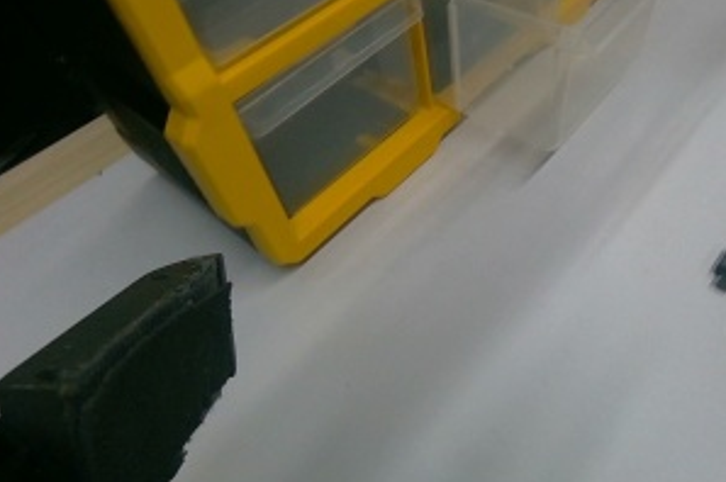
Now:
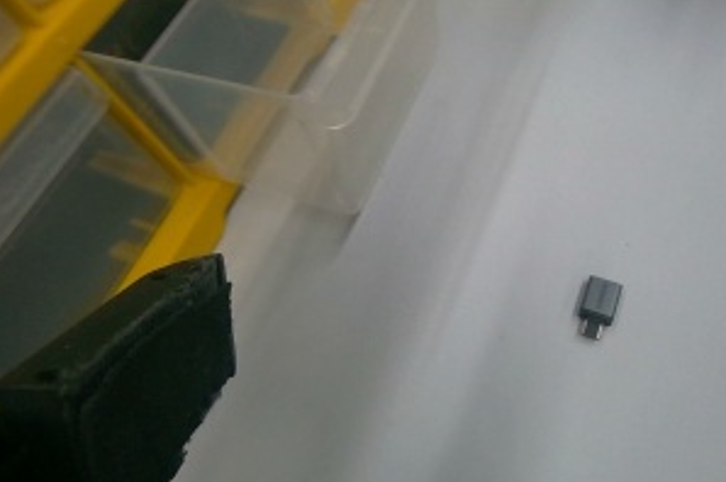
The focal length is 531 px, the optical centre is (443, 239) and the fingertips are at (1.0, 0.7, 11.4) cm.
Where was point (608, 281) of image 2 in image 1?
out of view
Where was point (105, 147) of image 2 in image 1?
[374, 69]
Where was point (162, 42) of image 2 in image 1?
out of view
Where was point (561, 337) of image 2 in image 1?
[696, 283]
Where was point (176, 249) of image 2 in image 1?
[398, 153]
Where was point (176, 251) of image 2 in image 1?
[397, 156]
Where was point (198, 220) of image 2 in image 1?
[422, 135]
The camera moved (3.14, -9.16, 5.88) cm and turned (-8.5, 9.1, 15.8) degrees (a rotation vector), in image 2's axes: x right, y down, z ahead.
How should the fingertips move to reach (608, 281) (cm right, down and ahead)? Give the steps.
Match in image 1: out of view, so can't triangulate
Depth: about 23.4 cm
Right of the camera = (x - centre x) * depth / focal length = (608 - 443) * 23.4 / 531 = 7.3 cm
Down from the camera = (y - centre y) * depth / focal length = (281 - 239) * 23.4 / 531 = 1.9 cm
From the fingertips = (right, down, depth) - fingertips = (7.3, 1.9, 23.4) - (1.0, 0.7, 11.4) = (6.3, 1.2, 12.0) cm
Between the fingers? no
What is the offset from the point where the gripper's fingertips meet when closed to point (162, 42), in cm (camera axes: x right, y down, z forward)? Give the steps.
Match in image 1: out of view, so can't triangulate
Depth: about 18.9 cm
Right of the camera = (x - centre x) * depth / focal length = (162 - 443) * 18.9 / 531 = -10.0 cm
Down from the camera = (y - centre y) * depth / focal length = (42 - 239) * 18.9 / 531 = -7.0 cm
From the fingertips = (right, down, depth) - fingertips = (-10.0, -7.0, 18.9) - (1.0, 0.7, 11.4) = (-11.0, -7.7, 7.5) cm
Between the fingers? no
